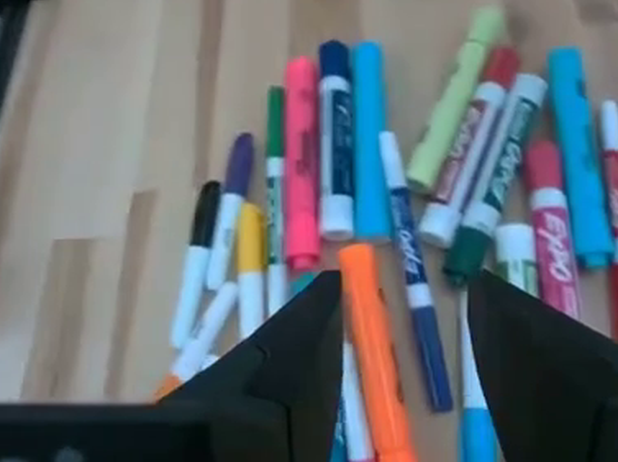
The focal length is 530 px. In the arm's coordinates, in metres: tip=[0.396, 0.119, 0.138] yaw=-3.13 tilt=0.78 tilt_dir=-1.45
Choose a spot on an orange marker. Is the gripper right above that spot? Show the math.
Orange marker: pixel (372, 357)
Spot straight below the gripper: (411, 367)
Offset right in the image: about -0.017 m
Offset up in the image: about 0.002 m
Image right, in the arm's axes = (cos(yaw), sin(yaw)) = (cos(-3.13), sin(-3.13)) = (-1.000, -0.012)
Image up, in the arm's axes = (-sin(yaw), cos(yaw)) = (0.012, -1.000)
Move = offset right * image right + offset up * image up = -0.017 * (-1.000, -0.012) + 0.002 * (0.012, -1.000) = (0.017, -0.002) m
New position = tip + move = (0.396, 0.119) + (0.017, -0.002) = (0.413, 0.117) m
Distance to move = sqrt(0.017^2 + (-0.002)^2) = 0.017 m
Lined up (within 0.02 m)? 0.017 < 0.02, so yes
